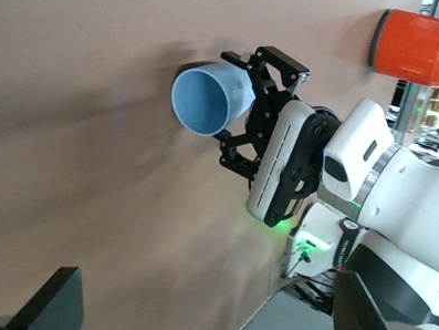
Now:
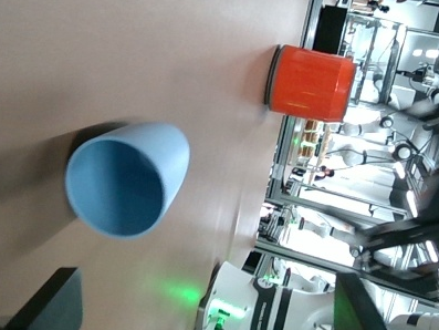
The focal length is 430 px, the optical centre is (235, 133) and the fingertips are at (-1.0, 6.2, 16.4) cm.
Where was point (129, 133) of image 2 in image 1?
[210, 68]
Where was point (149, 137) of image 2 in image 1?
[222, 72]
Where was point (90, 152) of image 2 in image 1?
[188, 79]
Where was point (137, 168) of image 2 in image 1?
[214, 92]
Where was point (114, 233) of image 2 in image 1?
[203, 131]
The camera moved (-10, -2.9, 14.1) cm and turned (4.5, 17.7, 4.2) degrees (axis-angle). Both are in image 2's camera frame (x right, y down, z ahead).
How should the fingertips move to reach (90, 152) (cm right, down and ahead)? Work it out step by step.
Same point in image 1: (188, 79)
Lens distortion: small
Corrected for the turn = (188, 79) rotated by (-4.5, -17.7, -4.2) degrees = (42, 119)
Disparity in x = 42 - 90 = -48 px
Pixels from centre = 42 - 235 = -193 px
Depth = (focal length · move right - pixels from centre · move ahead) / disparity = (430 · (-10) - (-193) · 14.1) / (-48) = (-4300 - (-2721.3)) / (-48) = -1578.7 / (-48) = 32.9 cm
Right of the camera = (x - centre x) · depth / focal length = (90 - 235) · 32.9 / 430 = -11.1 cm
Down from the camera = (y - centre y) · depth / focal length = (152 - 133) · 32.9 / 430 = 1.5 cm
From the fingertips = (right, down, depth) - fingertips = (-11.1, 1.5, 32.9) - (-1.0, 6.2, 16.4) = (-10.1, -4.7, 16.5) cm
Between the fingers? no
